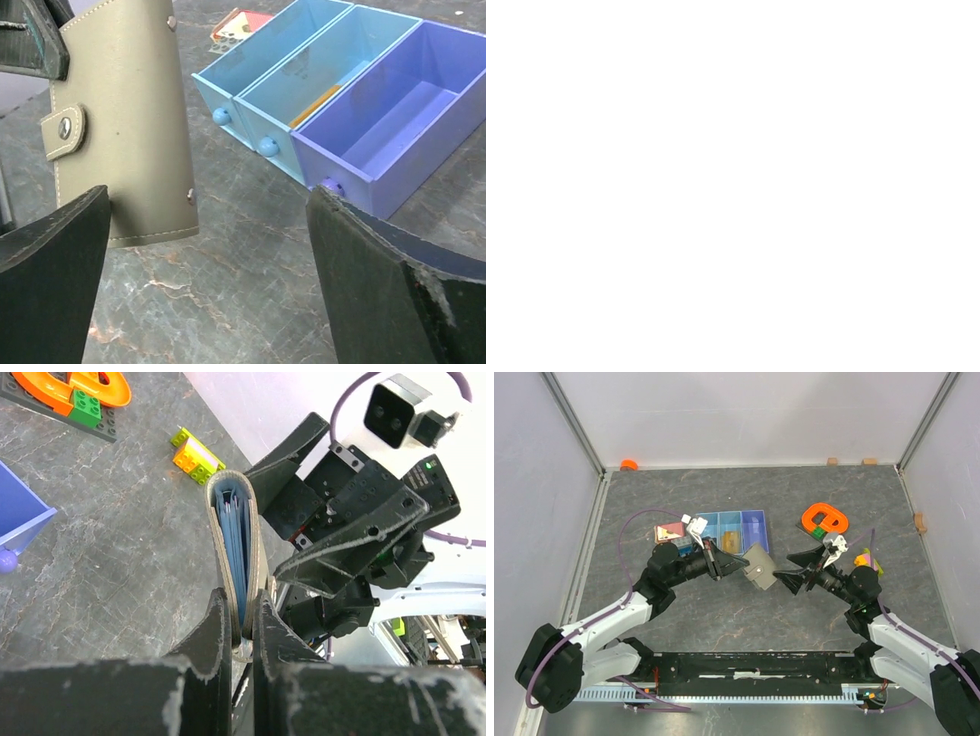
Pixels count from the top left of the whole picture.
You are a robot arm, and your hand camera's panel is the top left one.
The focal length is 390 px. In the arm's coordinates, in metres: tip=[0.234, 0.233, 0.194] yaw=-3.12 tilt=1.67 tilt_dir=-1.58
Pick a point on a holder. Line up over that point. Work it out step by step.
Holder: pixel (120, 110)
Spot straight below the gripper: (300, 347)
Offset right in the image ≈ -0.028 m
Offset up in the image ≈ 0.029 m
Image right, in the arm's axes = (cos(yaw), sin(yaw)) = (cos(-3.12), sin(-3.12)) = (-1.000, -0.022)
Image up, in the arm's axes = (-sin(yaw), cos(yaw)) = (0.022, -1.000)
Move = offset right * image right + offset up * image up = -0.028 * (-1.000, -0.022) + 0.029 * (0.022, -1.000) = (0.029, -0.028) m
New position = tip + move = (0.234, 0.233) + (0.029, -0.028) = (0.263, 0.205) m
Length of the move = sqrt(0.029^2 + (-0.028)^2) = 0.040 m
Lined up before the move (within 0.02 m)? 0.040 >= 0.02, so no
